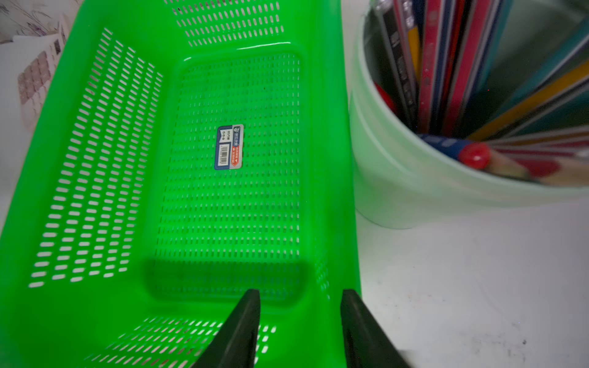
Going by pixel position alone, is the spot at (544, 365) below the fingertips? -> yes
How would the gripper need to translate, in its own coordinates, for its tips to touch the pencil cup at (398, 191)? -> right 5.3 centimeters / up 3.6 centimeters / forward 3.2 centimeters
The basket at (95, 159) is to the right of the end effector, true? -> no
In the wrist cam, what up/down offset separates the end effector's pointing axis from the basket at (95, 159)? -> up 1.7 centimeters
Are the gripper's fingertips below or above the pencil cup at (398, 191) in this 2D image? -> below
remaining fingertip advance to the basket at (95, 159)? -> approximately 12.4 centimeters
